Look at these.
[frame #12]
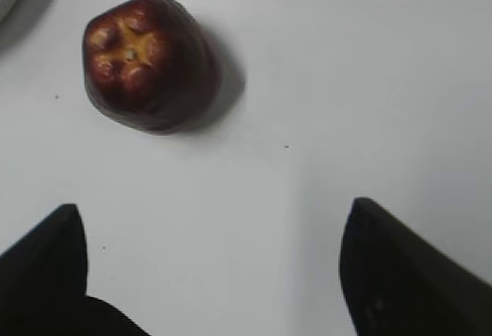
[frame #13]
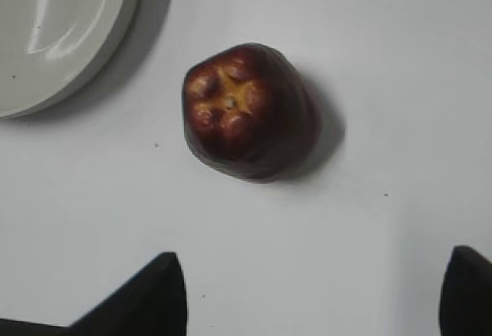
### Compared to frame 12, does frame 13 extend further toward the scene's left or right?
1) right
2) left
2

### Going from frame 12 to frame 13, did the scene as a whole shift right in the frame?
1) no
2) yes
2

